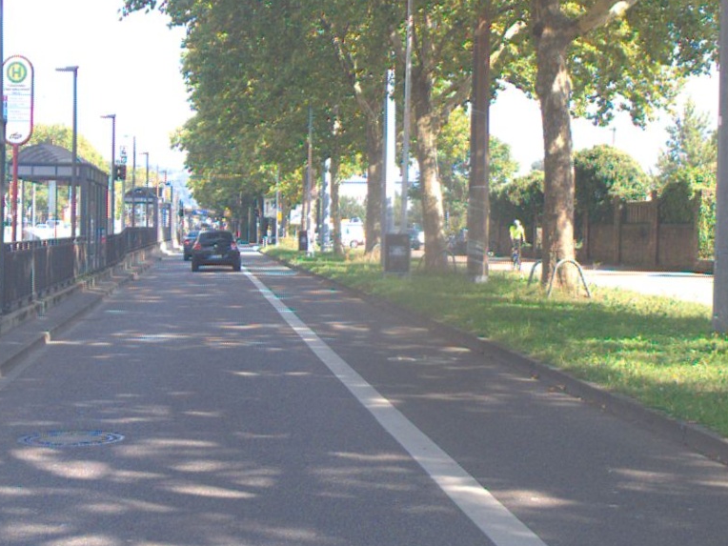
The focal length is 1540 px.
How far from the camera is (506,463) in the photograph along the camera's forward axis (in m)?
10.0

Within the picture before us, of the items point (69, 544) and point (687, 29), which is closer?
point (69, 544)

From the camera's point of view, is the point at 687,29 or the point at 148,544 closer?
the point at 148,544

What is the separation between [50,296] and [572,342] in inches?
448

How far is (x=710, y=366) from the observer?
15061 mm

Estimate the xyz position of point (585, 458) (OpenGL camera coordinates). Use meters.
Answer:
(1.45, -1.16, -10.26)

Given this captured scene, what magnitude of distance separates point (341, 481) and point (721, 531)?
235 centimetres

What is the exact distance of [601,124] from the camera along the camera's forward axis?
58889 millimetres

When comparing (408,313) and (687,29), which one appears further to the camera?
(687,29)

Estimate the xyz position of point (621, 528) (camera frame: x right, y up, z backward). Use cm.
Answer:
(131, -124, -799)

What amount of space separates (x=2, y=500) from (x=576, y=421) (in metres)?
5.07

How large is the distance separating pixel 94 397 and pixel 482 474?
17.5ft

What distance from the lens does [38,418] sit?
12.5 m

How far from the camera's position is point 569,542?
7601mm

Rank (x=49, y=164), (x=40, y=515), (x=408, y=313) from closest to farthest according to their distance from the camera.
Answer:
(x=40, y=515), (x=408, y=313), (x=49, y=164)

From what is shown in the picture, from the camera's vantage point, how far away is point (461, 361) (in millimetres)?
17347

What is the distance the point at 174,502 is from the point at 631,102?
51.7m

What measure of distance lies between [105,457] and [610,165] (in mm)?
52457

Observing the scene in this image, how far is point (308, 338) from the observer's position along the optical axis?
20656mm

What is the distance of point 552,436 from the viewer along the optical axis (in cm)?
1132

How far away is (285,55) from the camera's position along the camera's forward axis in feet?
158

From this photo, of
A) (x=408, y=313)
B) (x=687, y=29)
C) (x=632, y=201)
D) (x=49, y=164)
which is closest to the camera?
(x=408, y=313)

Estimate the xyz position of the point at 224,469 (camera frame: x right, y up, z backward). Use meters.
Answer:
(-0.90, -1.20, -9.91)
